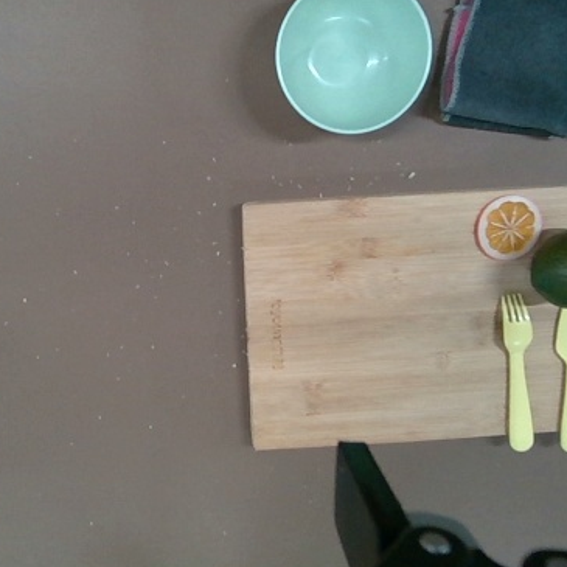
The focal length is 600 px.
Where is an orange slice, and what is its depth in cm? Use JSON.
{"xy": [508, 226], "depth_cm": 52.1}
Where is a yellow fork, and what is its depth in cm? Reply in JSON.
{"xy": [516, 320], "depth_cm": 53.3}
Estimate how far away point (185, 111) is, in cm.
51.8
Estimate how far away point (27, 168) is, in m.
0.528
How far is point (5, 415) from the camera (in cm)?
58.1
